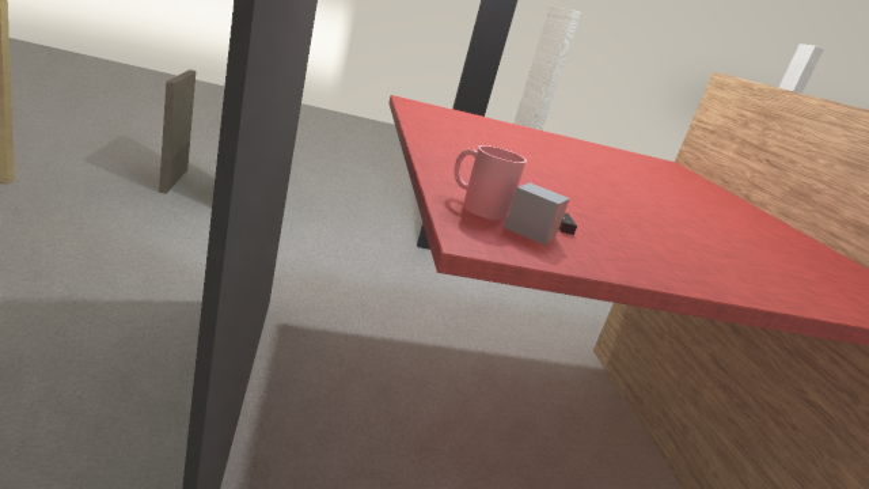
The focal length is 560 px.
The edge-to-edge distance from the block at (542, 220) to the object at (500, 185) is 1.4 centimetres.
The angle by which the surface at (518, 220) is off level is 90°.
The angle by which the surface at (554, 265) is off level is 1°.
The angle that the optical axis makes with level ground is 22°.
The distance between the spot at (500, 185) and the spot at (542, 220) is 8.8 centimetres.
